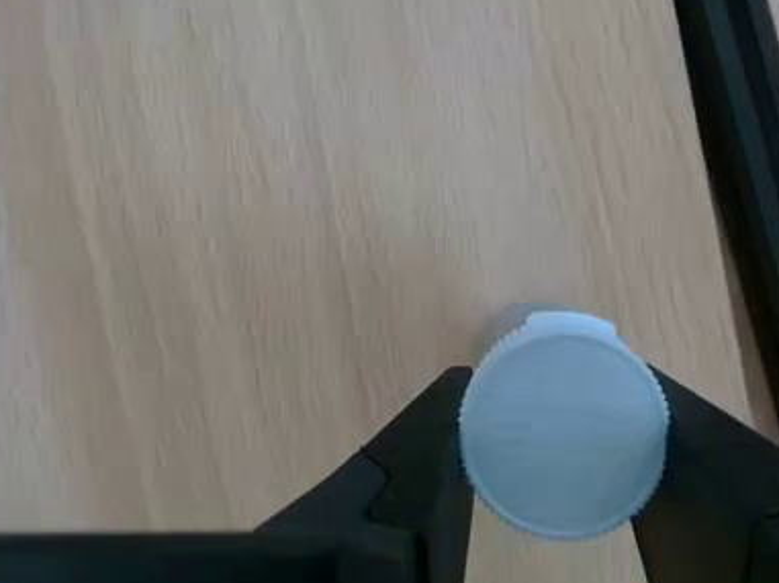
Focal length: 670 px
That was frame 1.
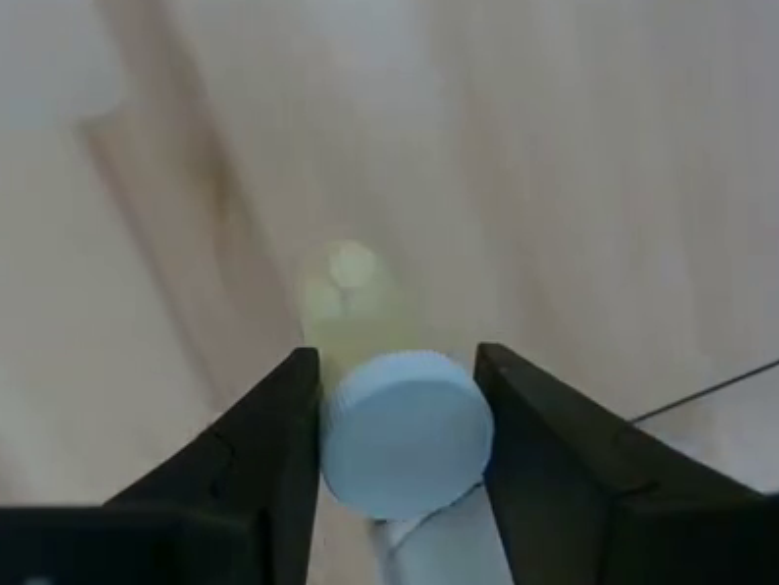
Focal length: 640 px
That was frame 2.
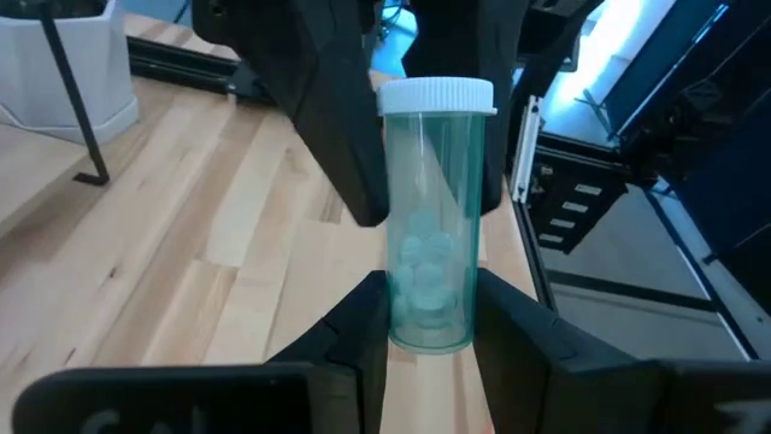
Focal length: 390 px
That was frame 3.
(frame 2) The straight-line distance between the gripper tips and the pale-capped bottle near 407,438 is 0.019 m.
